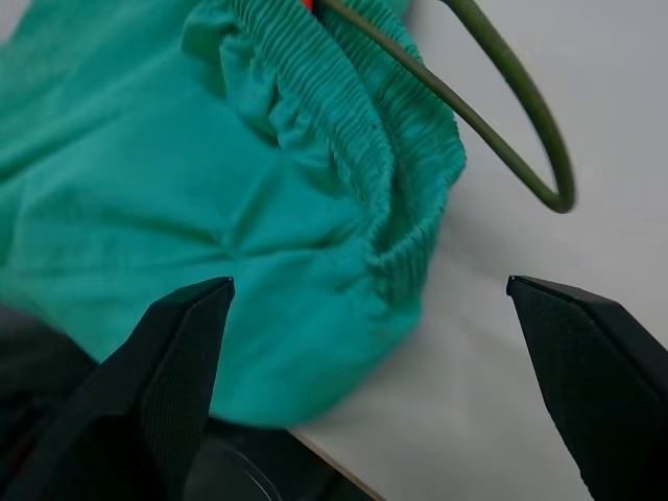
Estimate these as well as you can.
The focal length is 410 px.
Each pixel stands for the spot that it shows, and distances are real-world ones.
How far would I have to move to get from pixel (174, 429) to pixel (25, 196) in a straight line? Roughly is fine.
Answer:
0.17m
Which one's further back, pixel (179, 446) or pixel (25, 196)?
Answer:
pixel (25, 196)
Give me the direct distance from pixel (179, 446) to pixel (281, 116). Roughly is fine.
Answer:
0.11m
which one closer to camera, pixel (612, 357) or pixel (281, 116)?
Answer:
pixel (612, 357)
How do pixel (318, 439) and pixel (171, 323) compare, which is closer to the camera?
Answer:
pixel (171, 323)
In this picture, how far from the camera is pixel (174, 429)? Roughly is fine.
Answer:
0.07m
